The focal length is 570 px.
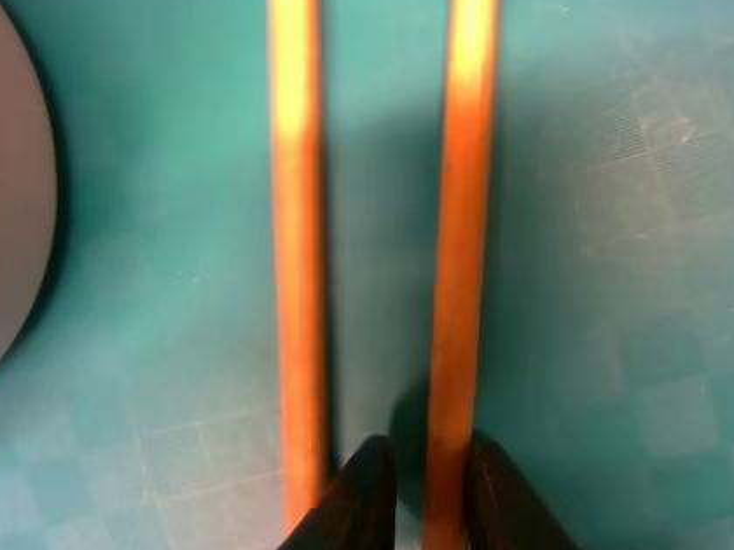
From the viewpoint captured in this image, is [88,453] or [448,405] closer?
[448,405]

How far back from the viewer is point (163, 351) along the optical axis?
0.354 ft

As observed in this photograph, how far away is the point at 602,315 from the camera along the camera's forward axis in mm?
90

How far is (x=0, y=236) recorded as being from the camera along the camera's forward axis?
92 millimetres

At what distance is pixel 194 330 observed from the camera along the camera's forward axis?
0.348ft

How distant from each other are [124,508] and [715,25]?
0.133m

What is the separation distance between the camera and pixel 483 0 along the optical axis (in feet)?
0.276

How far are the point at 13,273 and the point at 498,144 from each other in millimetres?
81

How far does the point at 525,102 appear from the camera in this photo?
0.089 m

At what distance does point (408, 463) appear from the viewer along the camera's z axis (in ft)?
0.327

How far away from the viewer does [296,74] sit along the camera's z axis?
0.092 m

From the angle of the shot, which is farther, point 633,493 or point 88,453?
point 88,453

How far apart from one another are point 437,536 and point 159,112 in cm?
8.7

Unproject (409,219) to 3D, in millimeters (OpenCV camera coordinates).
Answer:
(7, -9, 95)

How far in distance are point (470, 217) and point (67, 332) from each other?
7.8 cm

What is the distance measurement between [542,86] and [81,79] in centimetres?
8.0

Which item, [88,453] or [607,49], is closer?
[607,49]

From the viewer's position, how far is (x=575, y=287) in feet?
0.296

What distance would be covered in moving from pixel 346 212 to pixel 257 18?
3.6 centimetres

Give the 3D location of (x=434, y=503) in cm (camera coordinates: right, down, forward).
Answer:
(1.1, 3.8, 9.5)

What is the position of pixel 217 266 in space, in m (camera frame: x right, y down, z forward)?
(-0.026, -0.002, 0.103)
